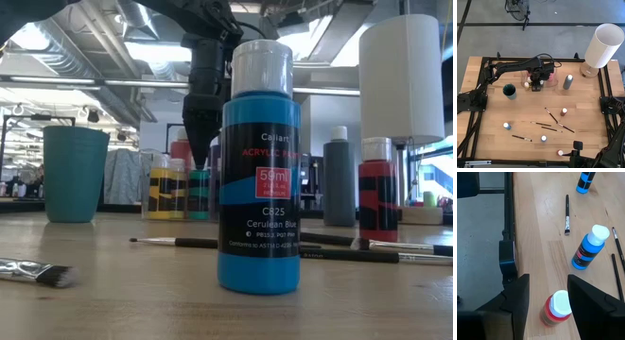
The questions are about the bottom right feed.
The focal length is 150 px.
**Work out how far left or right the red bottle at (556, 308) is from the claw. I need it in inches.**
Right 0.4 inches.

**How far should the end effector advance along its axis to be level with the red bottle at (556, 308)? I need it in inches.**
1.3 inches.

